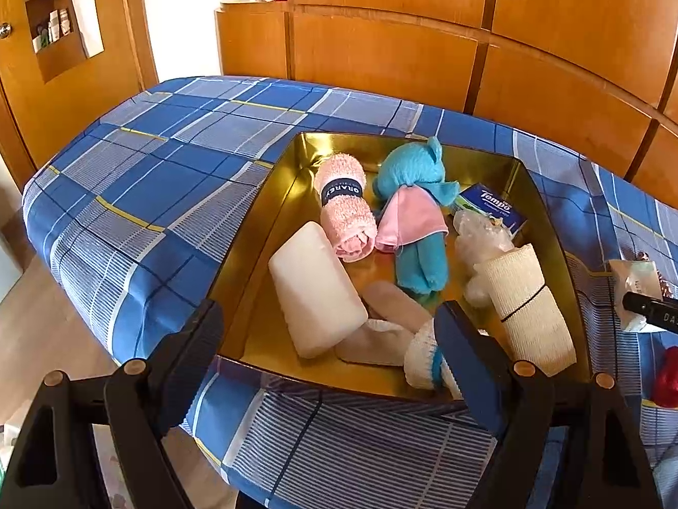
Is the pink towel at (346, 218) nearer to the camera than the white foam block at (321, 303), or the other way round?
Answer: the white foam block
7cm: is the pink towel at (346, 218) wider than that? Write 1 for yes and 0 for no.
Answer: 0
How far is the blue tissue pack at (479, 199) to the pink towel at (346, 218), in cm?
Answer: 14.5cm
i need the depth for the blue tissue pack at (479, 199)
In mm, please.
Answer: 294mm
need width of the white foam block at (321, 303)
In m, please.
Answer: 0.055m
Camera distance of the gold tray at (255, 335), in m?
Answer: 0.226m
